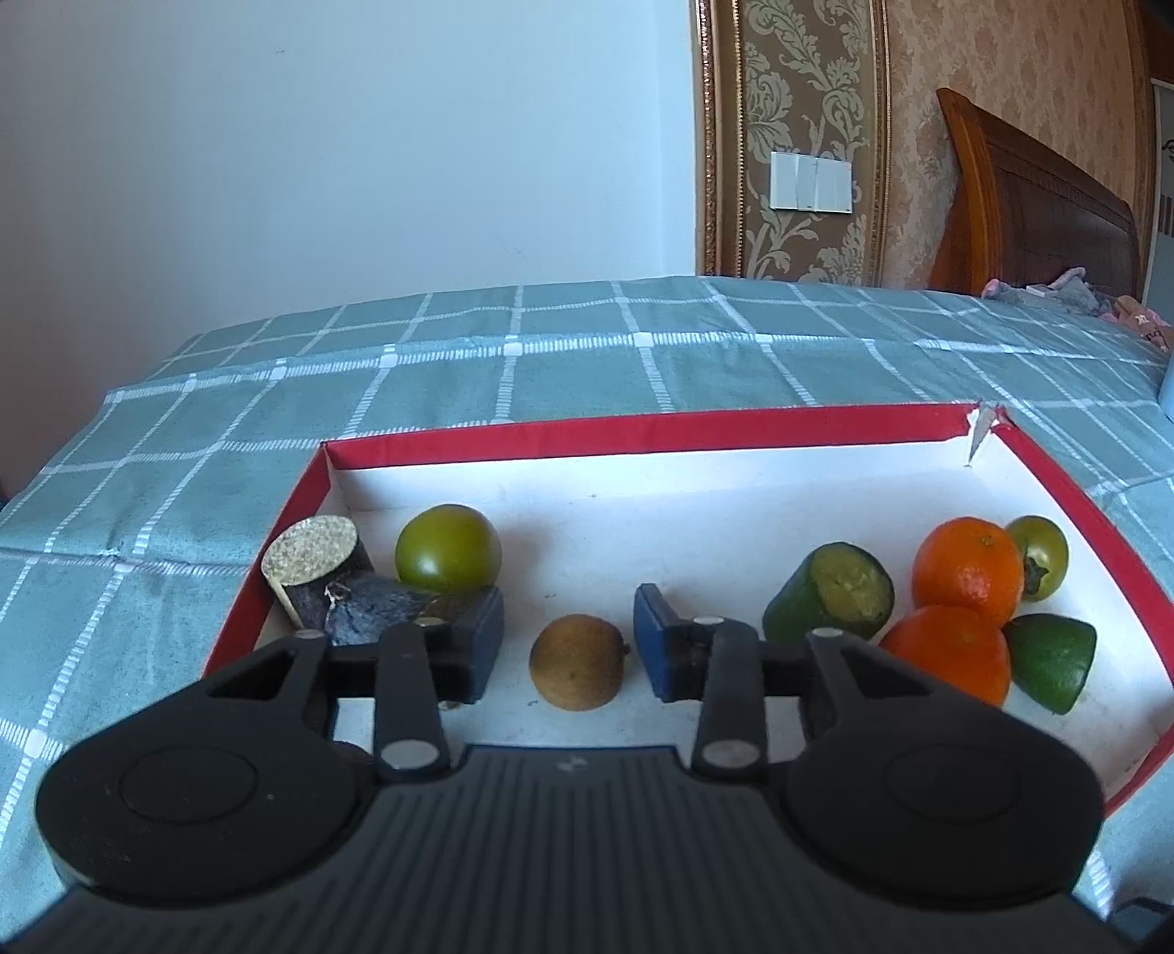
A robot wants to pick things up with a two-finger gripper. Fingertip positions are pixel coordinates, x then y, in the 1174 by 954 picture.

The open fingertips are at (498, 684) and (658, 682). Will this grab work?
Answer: Yes

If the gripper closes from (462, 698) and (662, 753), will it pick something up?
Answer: No

